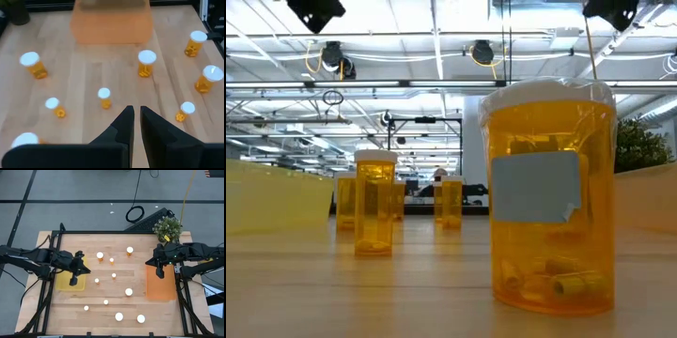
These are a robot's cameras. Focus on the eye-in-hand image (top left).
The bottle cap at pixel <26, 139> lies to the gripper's left.
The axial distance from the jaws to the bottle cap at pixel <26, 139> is 12.9 cm.
